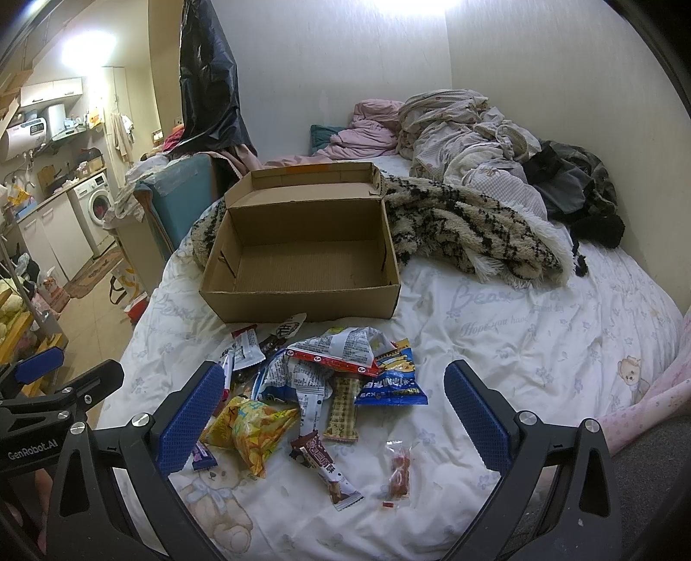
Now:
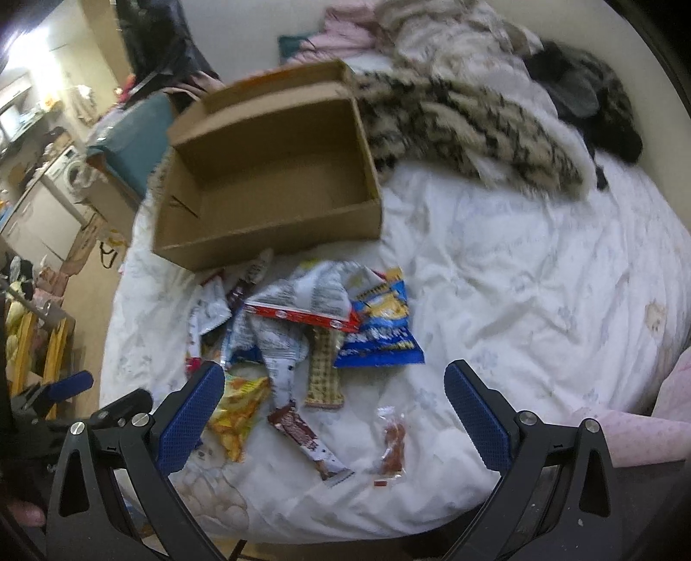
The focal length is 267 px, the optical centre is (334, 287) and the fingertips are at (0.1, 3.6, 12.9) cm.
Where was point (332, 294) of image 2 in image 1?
[360, 347]
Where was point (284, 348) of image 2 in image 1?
[315, 386]
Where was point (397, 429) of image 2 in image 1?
[403, 458]
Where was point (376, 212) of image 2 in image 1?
[394, 293]
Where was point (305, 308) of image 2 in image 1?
[337, 356]
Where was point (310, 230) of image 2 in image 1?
[336, 304]
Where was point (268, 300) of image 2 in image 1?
[306, 347]
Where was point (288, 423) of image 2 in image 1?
[311, 446]
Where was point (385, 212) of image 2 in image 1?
[399, 296]
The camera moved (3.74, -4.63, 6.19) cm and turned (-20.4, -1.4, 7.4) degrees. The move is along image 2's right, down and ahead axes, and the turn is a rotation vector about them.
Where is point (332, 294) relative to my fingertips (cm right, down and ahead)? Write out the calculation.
In image 1: (360, 347)
Lens distortion: small
With the camera's turn undone = (360, 347) rotated by (20.4, 1.4, -7.4) degrees = (368, 247)
Disparity in y = 247 − 294 = -47 px
Pixels from centre = 247 − 287 = -40 px
Depth = (focal length × move down − pixels from centre × move ahead) / disparity = (267 × (-4.63) − (-40) × 6.19) / (-47) = (-1236.21 − (-247.6)) / (-47) = -988.61 / (-47) = 21.0 cm
Right of the camera = (x − centre x) × depth / focal length = (332 − 334) × 21.0 / 267 = -0.2 cm
Down from the camera = (y − centre y) × depth / focal length = (294 − 287) × 21.0 / 267 = 0.6 cm
Offset = (right, down, depth) − fingertips = (-0.2, 0.6, 21.0) − (0.1, 3.6, 12.9) = (-0.3, -3.0, 8.1) cm
Between the fingers? no
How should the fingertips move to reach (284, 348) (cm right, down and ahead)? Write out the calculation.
In image 1: (315, 386)
Lens distortion: too large to triangulate
Depth by eye ≈ 22.7 cm
Right of the camera ≈ -4.4 cm
Down from the camera ≈ 5.3 cm
Offset = (right, down, depth) − fingertips = (-4.4, 5.3, 22.7) − (0.1, 3.6, 12.9) = (-4.5, 1.7, 9.8) cm
Between the fingers? no
